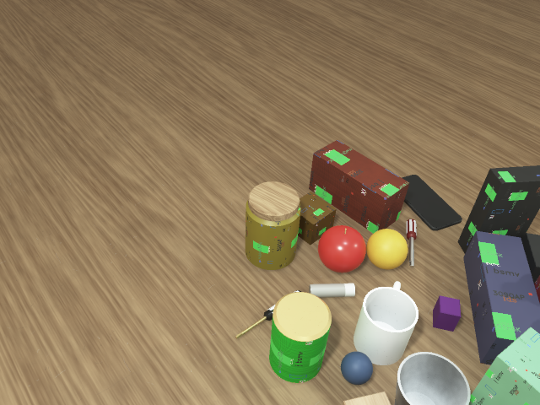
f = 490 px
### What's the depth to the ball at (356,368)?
Roughly 63.6 cm from the viewpoint.

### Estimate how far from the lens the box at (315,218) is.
Roughly 82.6 cm.

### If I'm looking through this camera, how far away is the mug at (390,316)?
The camera is 71.9 cm from the mug at (390,316).

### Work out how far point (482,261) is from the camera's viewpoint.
Point (482,261) sits about 74.9 cm away.

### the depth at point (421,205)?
It's roughly 92.8 cm from the lens.

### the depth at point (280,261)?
Maybe 78.7 cm.

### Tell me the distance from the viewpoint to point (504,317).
67.3 cm, roughly.

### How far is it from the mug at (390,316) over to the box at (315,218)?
Estimated: 20.4 cm.

